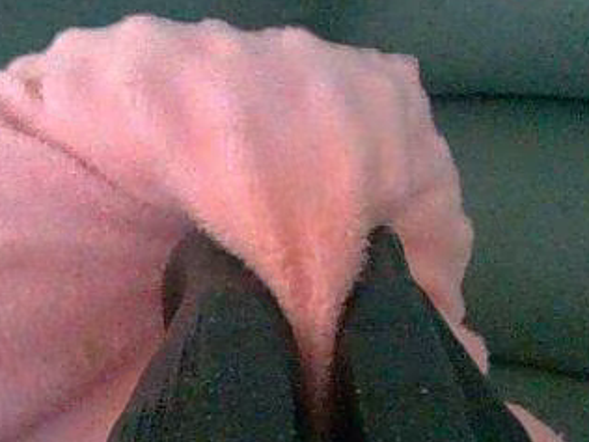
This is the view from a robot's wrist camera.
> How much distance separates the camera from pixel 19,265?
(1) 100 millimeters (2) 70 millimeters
(1)
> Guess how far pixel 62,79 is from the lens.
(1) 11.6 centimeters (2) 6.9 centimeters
(1)
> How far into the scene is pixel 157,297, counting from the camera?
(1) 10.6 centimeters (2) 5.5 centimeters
(1)
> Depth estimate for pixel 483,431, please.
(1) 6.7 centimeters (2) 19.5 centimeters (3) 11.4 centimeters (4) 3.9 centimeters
(1)
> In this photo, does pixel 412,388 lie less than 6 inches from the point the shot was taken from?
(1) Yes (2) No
(1)
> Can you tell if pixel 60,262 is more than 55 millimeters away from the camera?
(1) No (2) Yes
(2)
